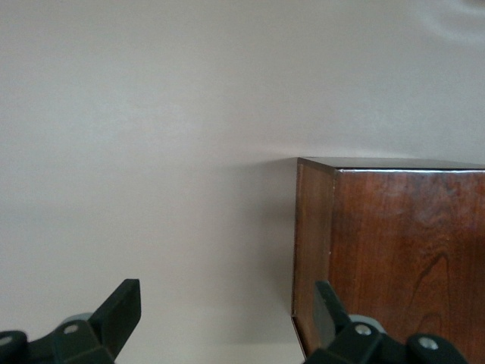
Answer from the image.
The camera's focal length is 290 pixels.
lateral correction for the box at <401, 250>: right
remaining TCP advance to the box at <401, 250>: 22.7cm
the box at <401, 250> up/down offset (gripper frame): down: 4.6cm
